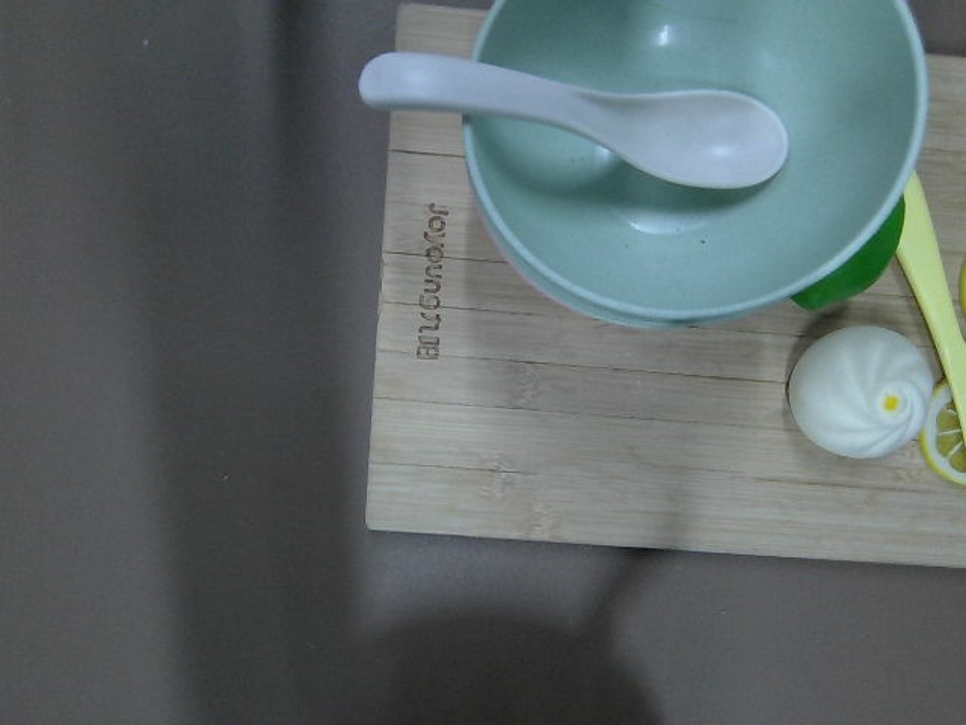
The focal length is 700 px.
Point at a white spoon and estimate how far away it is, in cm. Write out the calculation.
Position in the image: (713, 139)
Edges: (360, 94), (787, 148)
Size in the image = √((787 - 360)² + (148 - 94)²) = 430 px
Real size ≈ 15.0 cm
Distance = focal length × real size / size in the image = 700 × 15.0 / 430 = 24.4 cm
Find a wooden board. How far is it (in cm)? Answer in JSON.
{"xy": [551, 423], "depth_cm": 32.8}
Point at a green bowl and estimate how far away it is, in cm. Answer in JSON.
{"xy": [639, 249], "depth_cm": 25.8}
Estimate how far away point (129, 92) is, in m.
0.315
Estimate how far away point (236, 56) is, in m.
0.315
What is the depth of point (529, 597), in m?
0.350
